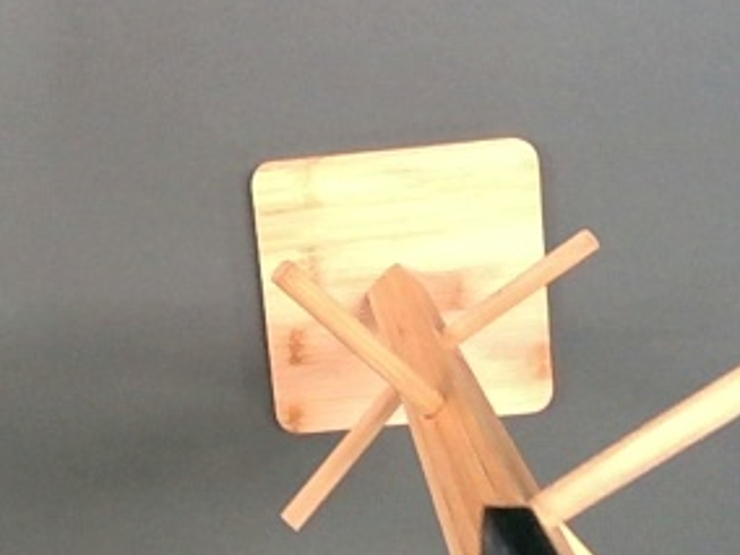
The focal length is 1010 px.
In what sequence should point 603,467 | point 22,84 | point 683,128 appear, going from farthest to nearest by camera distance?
point 683,128 > point 22,84 > point 603,467

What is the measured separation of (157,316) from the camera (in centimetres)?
58.8

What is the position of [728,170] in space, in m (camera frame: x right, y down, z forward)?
(0.201, -0.062, 0.600)

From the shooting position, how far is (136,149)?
1.856 feet

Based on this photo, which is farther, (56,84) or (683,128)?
(683,128)

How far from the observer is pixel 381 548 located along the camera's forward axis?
63.2 centimetres

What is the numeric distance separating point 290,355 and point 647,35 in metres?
0.27

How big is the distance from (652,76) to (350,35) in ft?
0.56

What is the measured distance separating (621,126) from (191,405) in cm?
29.6

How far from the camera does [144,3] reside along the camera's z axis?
54.9cm

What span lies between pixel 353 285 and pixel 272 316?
0.05m

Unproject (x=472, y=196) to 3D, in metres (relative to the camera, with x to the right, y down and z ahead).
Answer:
(0.056, -0.046, 0.579)

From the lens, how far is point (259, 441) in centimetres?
61.0

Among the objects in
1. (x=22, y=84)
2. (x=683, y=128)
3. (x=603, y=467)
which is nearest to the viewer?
(x=603, y=467)

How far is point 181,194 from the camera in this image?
574mm

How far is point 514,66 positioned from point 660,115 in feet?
0.29

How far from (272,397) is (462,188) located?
0.543 ft

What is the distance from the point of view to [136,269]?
58.1cm

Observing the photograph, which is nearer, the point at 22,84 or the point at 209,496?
the point at 22,84

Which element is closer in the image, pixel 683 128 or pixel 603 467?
pixel 603 467

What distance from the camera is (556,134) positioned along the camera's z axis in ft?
1.92

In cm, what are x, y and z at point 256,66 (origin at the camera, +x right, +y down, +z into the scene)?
(-6.4, -12.0, 56.2)

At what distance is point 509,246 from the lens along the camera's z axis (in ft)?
1.93
